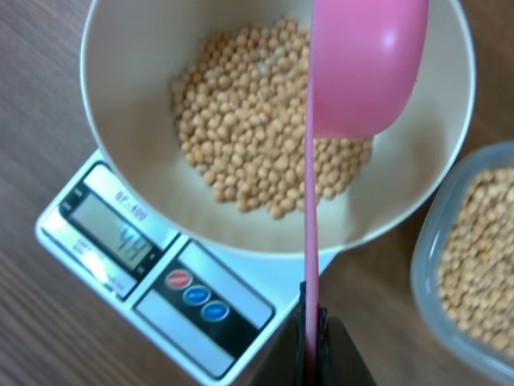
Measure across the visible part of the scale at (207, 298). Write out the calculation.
True span ≈ 15.2 cm
Edges: (74, 175), (270, 336)
Apparent span = √((270 − 74)² + (336 − 175)²) = 254 px
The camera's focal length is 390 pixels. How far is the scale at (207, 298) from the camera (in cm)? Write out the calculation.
Depth = focal length × true span / apparent span = 390 × 15.2 / 254 = 23.3 cm
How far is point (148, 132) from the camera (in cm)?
20.0
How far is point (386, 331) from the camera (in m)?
0.251
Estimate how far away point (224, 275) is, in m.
0.227
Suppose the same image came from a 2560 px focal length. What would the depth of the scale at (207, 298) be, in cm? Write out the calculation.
Depth = focal length × true span / apparent span = 2560 × 15.2 / 254 = 153.2 cm
